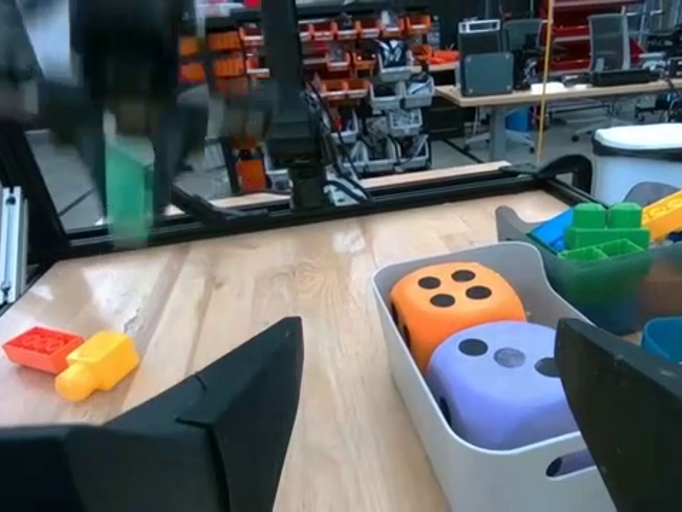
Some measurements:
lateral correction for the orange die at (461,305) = right
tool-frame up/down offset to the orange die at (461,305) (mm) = down by 77
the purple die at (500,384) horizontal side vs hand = right
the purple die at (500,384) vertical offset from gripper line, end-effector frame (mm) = down by 84
